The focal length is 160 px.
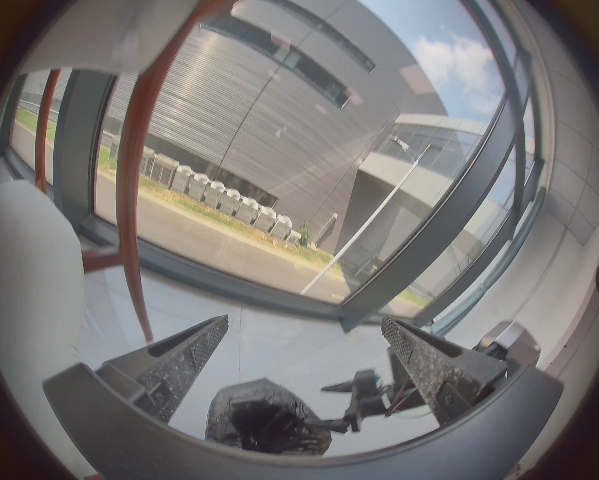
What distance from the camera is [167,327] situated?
0.405 meters

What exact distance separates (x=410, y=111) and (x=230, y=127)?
2.260 feet

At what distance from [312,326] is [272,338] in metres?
0.271

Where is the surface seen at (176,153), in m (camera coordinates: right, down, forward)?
(-0.388, -0.273, 0.400)

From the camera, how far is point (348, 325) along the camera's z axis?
36.22 inches

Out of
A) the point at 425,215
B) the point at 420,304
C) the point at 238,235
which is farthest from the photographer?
the point at 420,304

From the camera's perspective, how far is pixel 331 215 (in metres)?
0.637

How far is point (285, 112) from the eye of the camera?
0.431 metres

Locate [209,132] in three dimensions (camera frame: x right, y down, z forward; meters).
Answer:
(-0.274, -0.327, 0.400)

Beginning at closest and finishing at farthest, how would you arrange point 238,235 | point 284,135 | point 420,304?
point 284,135
point 238,235
point 420,304

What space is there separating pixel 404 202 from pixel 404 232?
7.34 inches

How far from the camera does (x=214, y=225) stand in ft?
1.814

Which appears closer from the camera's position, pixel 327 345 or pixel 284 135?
pixel 284 135

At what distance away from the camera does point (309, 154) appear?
496mm

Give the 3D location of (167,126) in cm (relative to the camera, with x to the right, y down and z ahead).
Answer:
(-39.9, -34.3, 34.0)

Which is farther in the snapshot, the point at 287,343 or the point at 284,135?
the point at 287,343

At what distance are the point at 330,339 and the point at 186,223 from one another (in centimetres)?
89.9

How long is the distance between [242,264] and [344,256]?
0.481m

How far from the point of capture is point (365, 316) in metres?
0.857

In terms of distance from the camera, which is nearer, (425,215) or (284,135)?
(284,135)

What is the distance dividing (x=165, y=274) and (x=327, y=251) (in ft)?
2.281

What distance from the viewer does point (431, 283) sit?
4.162ft

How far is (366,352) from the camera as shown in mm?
878
